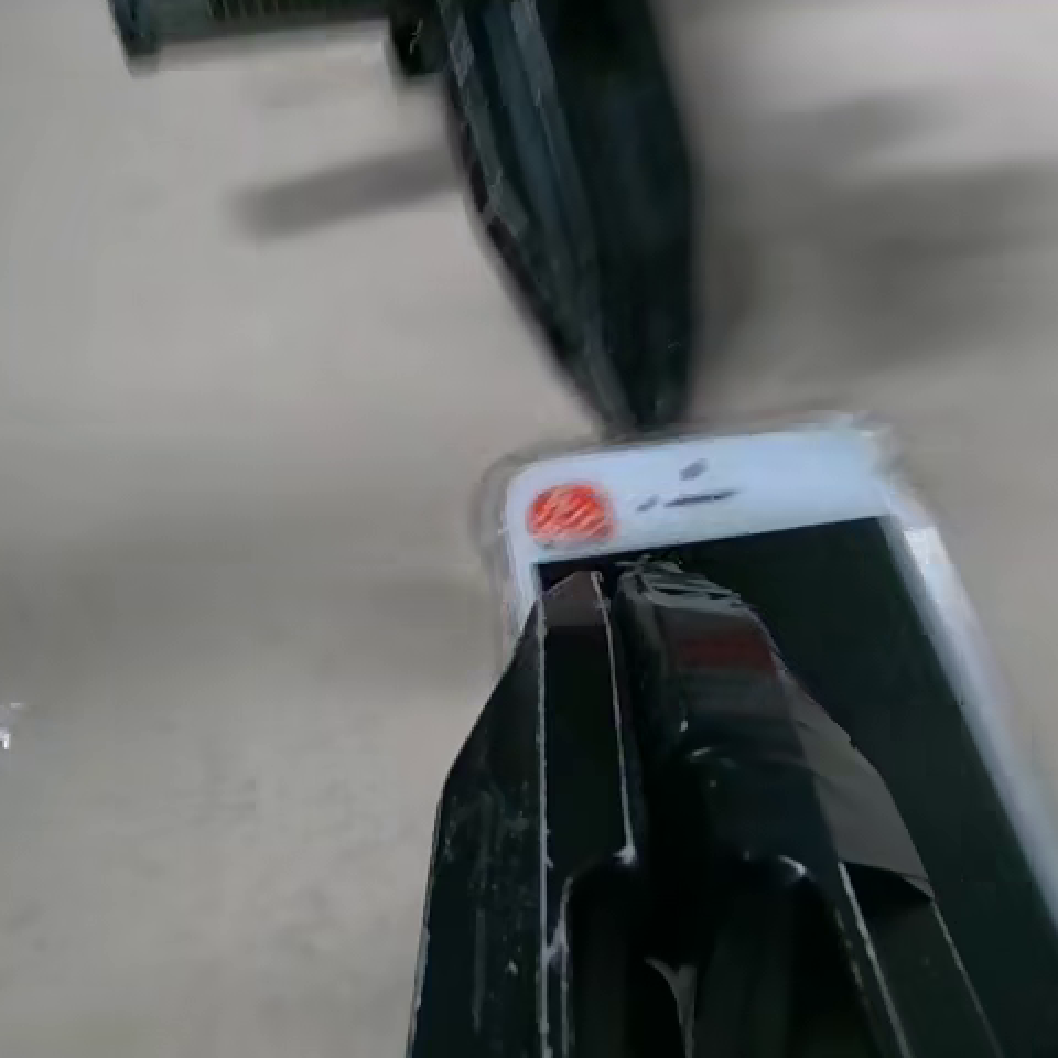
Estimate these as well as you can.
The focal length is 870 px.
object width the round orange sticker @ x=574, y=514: 1.1 centimetres
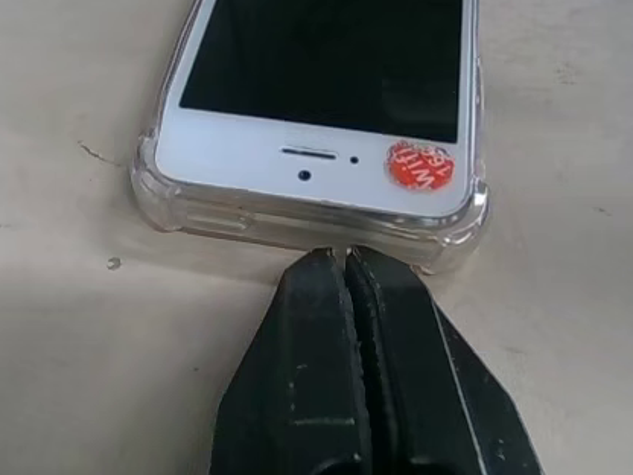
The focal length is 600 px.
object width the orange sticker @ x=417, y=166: 1.1 centimetres
